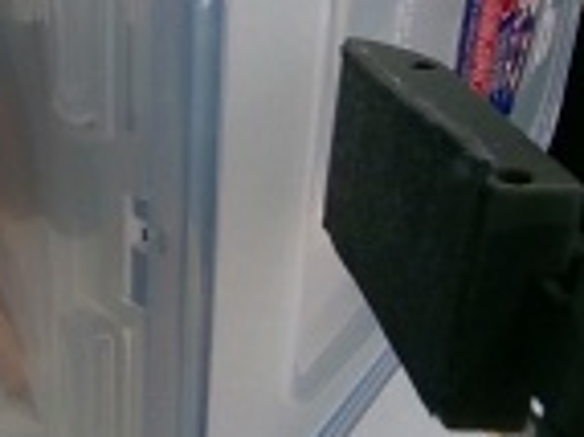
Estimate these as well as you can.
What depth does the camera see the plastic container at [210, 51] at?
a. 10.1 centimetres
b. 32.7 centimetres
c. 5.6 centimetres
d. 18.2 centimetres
a.
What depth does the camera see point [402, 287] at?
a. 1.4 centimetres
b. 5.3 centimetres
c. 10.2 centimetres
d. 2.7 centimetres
c.
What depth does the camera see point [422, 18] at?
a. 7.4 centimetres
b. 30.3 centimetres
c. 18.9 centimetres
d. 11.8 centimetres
c.
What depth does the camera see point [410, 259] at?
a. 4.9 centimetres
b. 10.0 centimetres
b.
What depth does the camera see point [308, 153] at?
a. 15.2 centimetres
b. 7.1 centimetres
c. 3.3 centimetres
a.
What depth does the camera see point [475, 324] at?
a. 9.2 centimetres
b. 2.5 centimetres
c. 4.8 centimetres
a.
